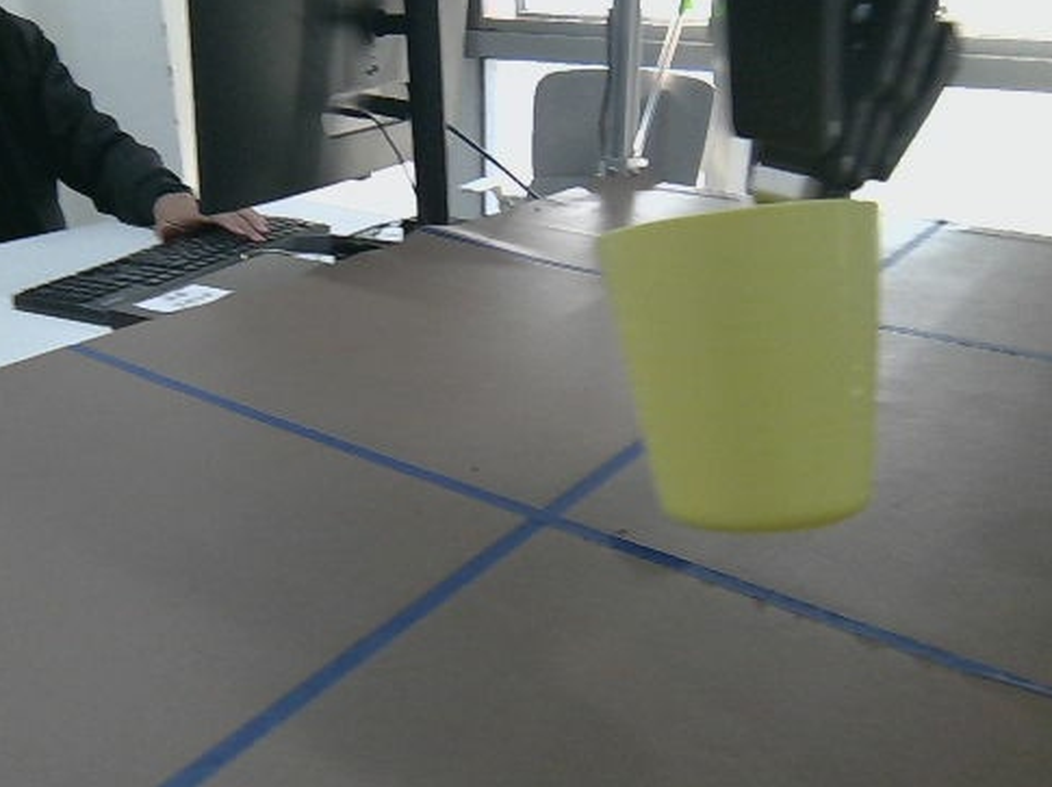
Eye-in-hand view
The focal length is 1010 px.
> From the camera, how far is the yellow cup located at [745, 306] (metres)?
about 0.272 metres
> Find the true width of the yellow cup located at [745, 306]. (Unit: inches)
about 2.8 inches
